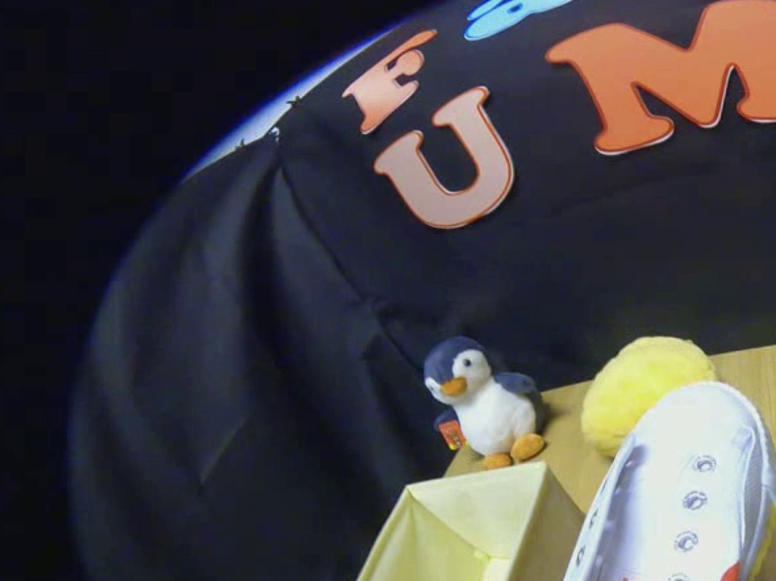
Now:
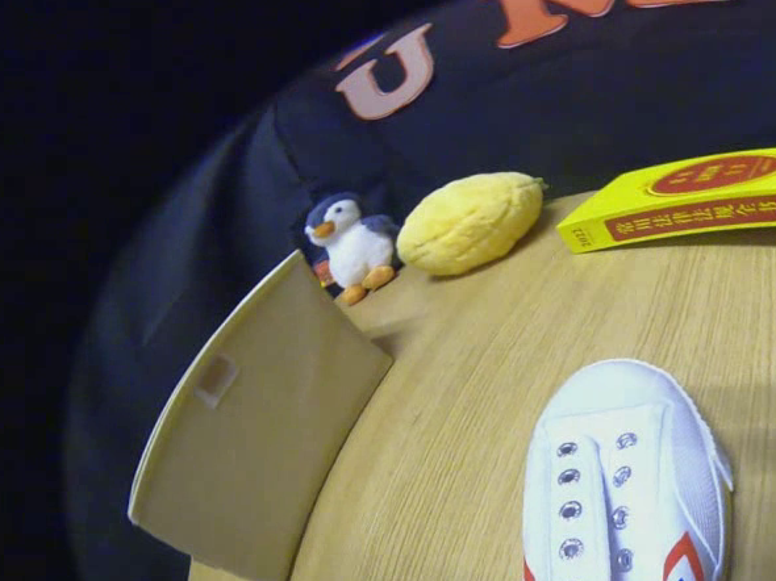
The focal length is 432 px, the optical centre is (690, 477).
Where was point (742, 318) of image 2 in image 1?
out of view
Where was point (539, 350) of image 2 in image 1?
out of view
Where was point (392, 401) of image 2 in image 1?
out of view
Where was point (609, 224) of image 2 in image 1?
out of view
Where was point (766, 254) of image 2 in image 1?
out of view
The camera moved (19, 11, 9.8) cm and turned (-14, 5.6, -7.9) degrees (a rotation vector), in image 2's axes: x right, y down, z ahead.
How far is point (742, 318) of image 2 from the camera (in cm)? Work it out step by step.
Same point in image 1: out of view, so can't triangulate
Depth by eye ≈ 27.0 cm
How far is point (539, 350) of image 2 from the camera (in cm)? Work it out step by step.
Same point in image 1: out of view, so can't triangulate
Depth by eye ≈ 29.0 cm
